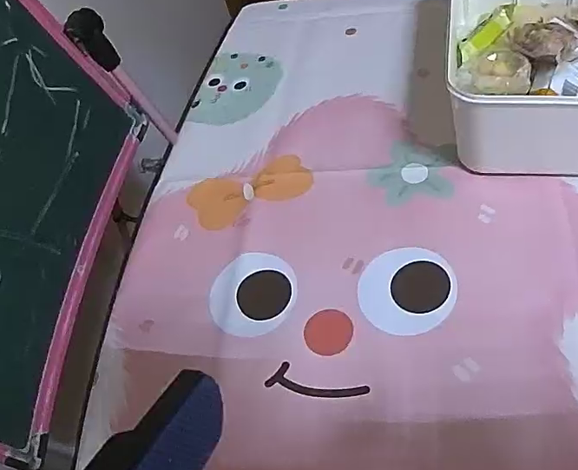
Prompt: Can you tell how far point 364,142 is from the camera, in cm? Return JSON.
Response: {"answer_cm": 44.6}

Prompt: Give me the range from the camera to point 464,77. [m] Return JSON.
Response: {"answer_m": 0.399}

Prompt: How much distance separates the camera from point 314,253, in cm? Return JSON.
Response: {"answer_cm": 39.3}

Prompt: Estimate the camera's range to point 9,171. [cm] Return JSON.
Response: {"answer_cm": 56.9}

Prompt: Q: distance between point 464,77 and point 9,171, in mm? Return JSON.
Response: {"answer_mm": 507}

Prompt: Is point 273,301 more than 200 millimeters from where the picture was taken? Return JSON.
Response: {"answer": true}

